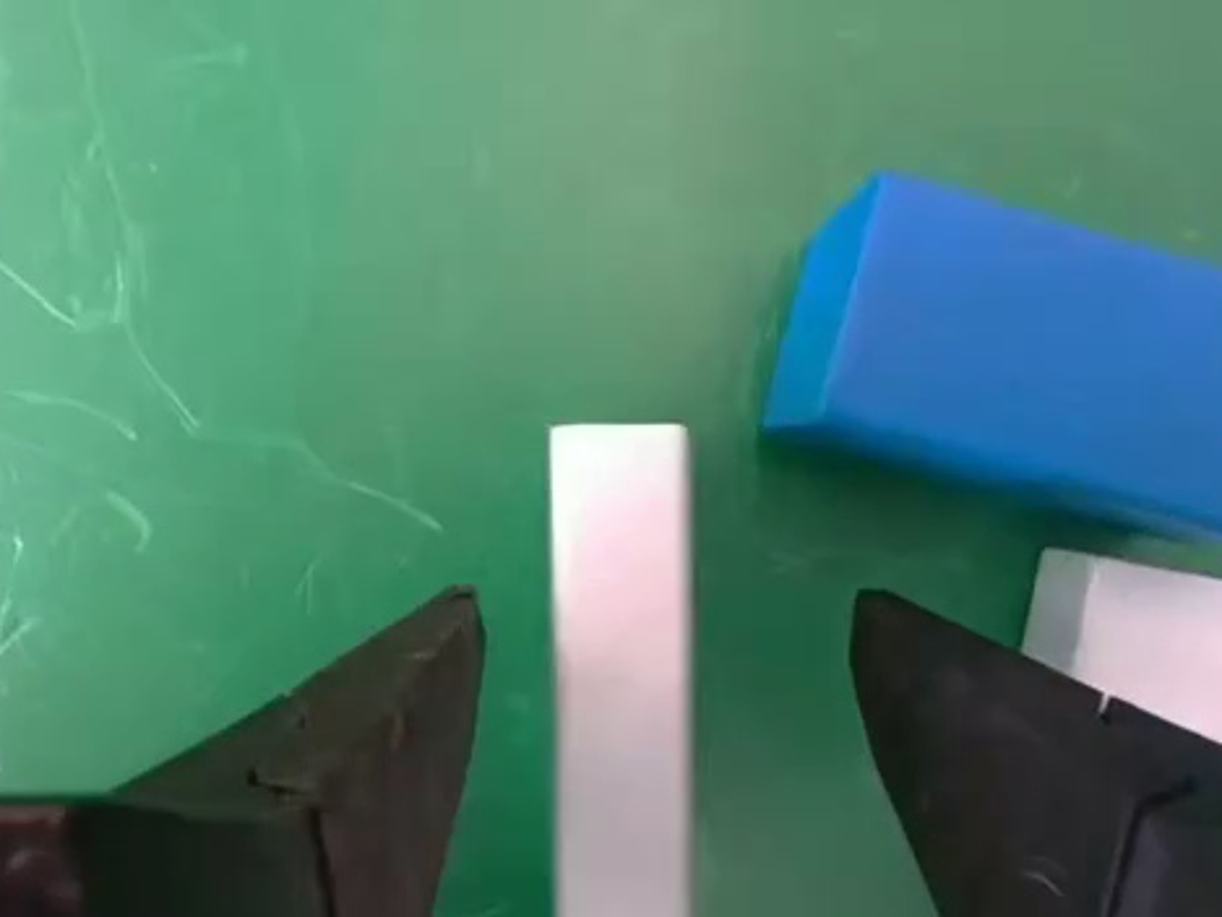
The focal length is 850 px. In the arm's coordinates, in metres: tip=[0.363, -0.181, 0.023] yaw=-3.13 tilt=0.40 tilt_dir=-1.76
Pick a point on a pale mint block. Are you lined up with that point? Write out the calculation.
Pale mint block: at (618, 683)
Spot straight below the gripper: (671, 623)
Offset right in the image ≈ -0.009 m
Offset up in the image ≈ -0.005 m
Image right, in the arm's axes = (cos(yaw), sin(yaw)) = (cos(-3.13), sin(-3.13)) = (-1.000, -0.012)
Image up, in the arm's axes = (-sin(yaw), cos(yaw)) = (0.012, -1.000)
Move = offset right × image right + offset up × image up = -0.009 × (-1.000, -0.012) + (-0.005) × (0.012, -1.000) = (0.009, 0.005) m
New position = tip + move = (0.363, -0.181) + (0.009, 0.005) = (0.372, -0.176) m
Distance to move = √(0.009² + 0.005²) = 0.010 m
Lined up (within 0.02 m)? 0.010 < 0.02, so yes
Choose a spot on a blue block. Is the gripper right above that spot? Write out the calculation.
Blue block: at (1069, 352)
Spot straight below the gripper: (671, 623)
Offset right in the image ≈ 0.037 m
Offset up in the image ≈ 0.031 m
Image right, in the arm's axes = (cos(yaw), sin(yaw)) = (cos(-3.13), sin(-3.13)) = (-1.000, -0.012)
Image up, in the arm's axes = (-sin(yaw), cos(yaw)) = (0.012, -1.000)
Move = offset right × image right + offset up × image up = 0.037 × (-1.000, -0.012) + 0.031 × (0.012, -1.000) = (-0.037, -0.031) m
New position = tip + move = (0.363, -0.181) + (-0.037, -0.031) = (0.326, -0.212) m
Distance to move = √((-0.037)² + (-0.031)²) = 0.048 m
Lined up (within 0.02 m)? 0.048 ≥ 0.02, so no
